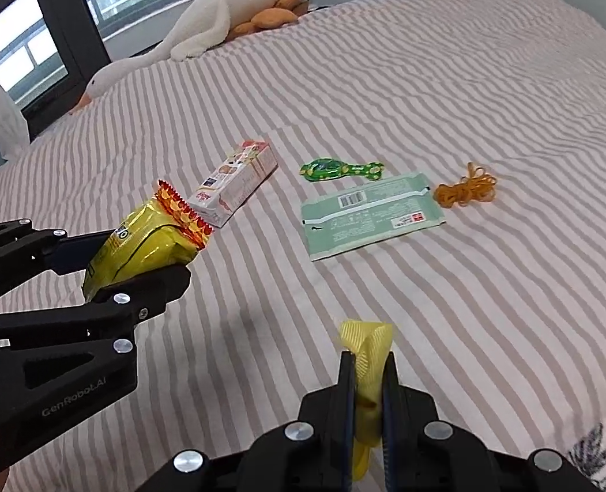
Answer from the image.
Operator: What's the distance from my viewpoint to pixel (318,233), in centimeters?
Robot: Approximately 38.4 cm.
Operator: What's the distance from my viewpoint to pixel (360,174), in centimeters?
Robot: Approximately 42.7 cm.
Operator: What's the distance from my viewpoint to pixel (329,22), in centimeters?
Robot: Approximately 77.8 cm.
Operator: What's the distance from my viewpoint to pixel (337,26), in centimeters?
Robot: Approximately 75.1 cm.
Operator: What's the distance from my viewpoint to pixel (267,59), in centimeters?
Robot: Approximately 70.7 cm.
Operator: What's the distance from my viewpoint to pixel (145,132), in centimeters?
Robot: Approximately 63.8 cm.
